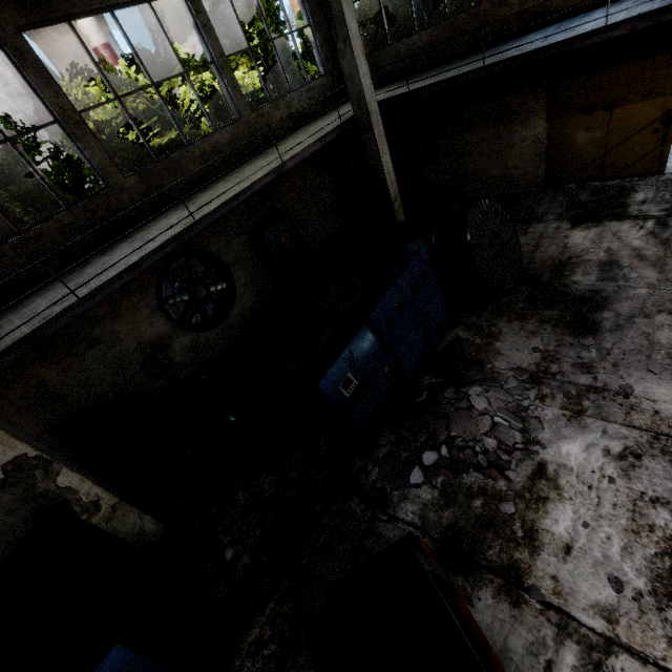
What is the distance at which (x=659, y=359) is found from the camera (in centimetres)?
543

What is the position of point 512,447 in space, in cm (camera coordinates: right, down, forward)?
(269, 170, 511)

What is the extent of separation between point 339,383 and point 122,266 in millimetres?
4099

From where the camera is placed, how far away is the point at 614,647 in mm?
3443

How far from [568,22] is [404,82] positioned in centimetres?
401

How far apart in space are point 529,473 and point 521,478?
15cm

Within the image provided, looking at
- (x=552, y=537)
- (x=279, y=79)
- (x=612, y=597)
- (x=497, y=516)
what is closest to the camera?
(x=612, y=597)

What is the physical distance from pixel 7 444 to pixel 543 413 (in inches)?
302

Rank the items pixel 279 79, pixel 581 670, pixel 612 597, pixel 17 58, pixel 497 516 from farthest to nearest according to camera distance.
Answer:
pixel 279 79, pixel 17 58, pixel 497 516, pixel 612 597, pixel 581 670

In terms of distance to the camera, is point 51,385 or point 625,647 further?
point 51,385

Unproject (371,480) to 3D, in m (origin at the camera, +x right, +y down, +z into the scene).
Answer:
(0.59, 2.43, 5.65)

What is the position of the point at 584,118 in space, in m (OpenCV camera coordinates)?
(6.76, -5.93, 9.15)

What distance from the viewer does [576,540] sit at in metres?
4.16

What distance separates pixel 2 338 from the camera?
4.91 m

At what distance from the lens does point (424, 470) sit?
5.45 meters

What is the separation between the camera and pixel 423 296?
6777mm

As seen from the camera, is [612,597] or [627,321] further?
[627,321]

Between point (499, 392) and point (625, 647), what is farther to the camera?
point (499, 392)

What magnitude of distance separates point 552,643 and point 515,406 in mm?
3030

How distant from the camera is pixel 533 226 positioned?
9.38 meters

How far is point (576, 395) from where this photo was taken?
5480 mm

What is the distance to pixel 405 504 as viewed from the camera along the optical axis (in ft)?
17.0

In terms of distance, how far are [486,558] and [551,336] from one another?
421 cm
